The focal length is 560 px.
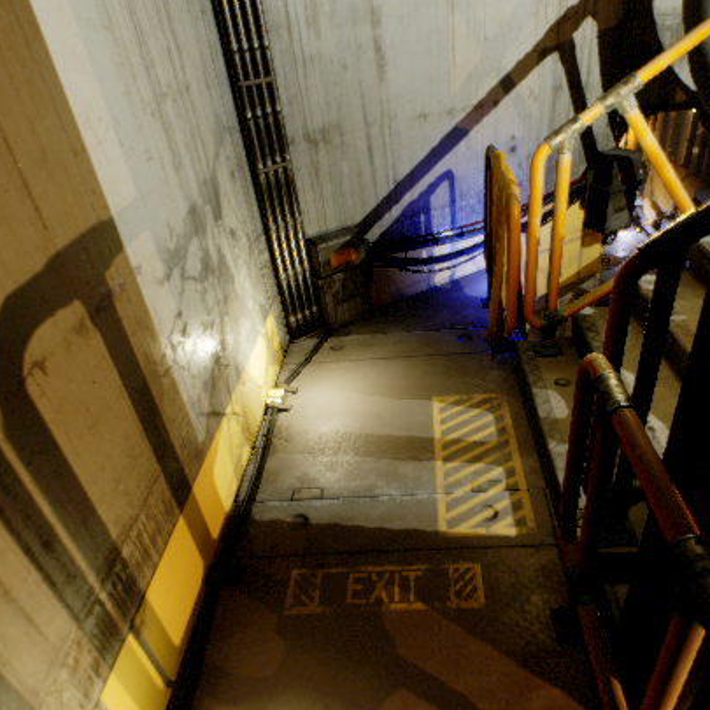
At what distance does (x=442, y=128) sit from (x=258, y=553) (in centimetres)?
391

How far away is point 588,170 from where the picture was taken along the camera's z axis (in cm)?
612

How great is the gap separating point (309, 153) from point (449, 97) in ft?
4.62

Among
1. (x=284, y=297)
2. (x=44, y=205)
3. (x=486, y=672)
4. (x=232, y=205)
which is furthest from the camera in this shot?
(x=284, y=297)

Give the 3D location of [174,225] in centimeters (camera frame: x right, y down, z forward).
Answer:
(-91, -64, 302)

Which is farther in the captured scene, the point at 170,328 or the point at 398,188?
the point at 398,188

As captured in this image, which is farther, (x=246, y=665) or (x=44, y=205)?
(x=246, y=665)

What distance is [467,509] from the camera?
3.14 m

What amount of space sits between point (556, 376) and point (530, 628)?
1.80 meters

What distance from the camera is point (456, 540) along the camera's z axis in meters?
2.95

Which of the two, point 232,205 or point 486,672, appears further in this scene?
point 232,205

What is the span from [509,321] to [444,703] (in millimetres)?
2586

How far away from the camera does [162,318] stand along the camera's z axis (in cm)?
279

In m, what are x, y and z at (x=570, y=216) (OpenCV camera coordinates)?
(2.48, -1.56, 6.38)

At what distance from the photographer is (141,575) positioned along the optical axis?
237 centimetres

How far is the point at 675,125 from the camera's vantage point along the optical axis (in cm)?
2231

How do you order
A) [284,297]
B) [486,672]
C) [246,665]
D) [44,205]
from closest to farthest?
[44,205], [486,672], [246,665], [284,297]

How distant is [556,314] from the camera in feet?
12.6

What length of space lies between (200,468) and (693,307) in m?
3.07

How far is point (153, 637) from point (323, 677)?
76 centimetres

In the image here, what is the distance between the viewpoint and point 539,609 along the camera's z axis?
2.53 m

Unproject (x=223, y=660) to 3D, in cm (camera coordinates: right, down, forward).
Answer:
(-61, 143, 256)

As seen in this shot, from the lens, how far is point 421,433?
12.4ft
